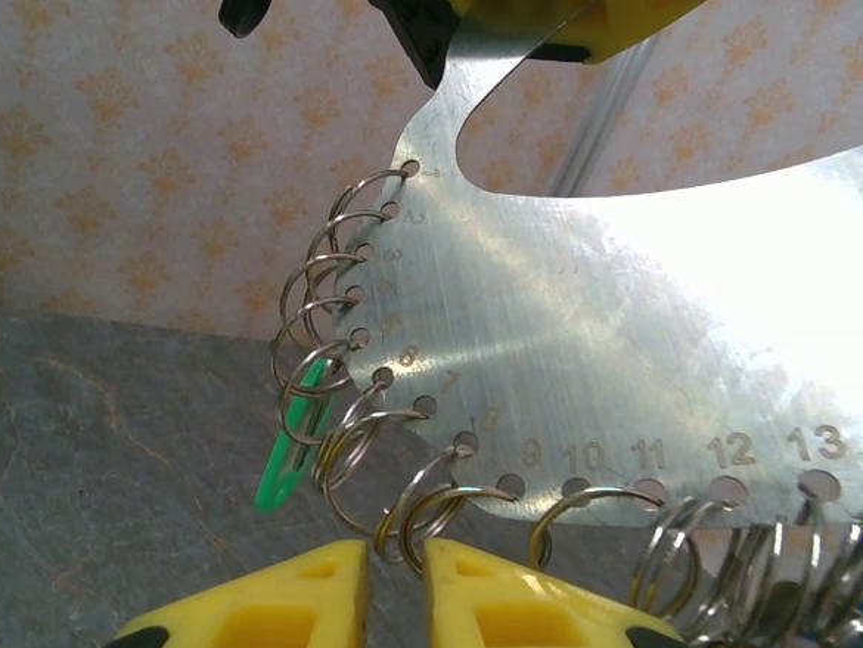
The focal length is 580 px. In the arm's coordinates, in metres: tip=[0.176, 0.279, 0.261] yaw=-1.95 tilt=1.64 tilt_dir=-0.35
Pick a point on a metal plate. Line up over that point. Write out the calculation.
Metal plate: pixel (611, 340)
Where the gripper would land: (399, 566)
Gap right in the image ≈ 0.017 m
Gap up in the image ≈ 0.009 m
Image right, in the arm's axes = (cos(yaw), sin(yaw)) = (cos(-1.95), sin(-1.95)) = (-0.370, -0.929)
Image up, in the arm's axes = (-sin(yaw), cos(yaw)) = (0.929, -0.370)
Move = gap right · image right + gap up · image up = 0.017 · (-0.370, -0.929) + 0.009 · (0.929, -0.370) = (0.002, -0.019) m
Goal = tip + move = (0.176, 0.279) + (0.002, -0.019) = (0.178, 0.260) m
Length of the move = √(0.002² + (-0.019)²) = 0.019 m
Lined up to begin with (within 0.02 m)? 0.019 < 0.02, so yes
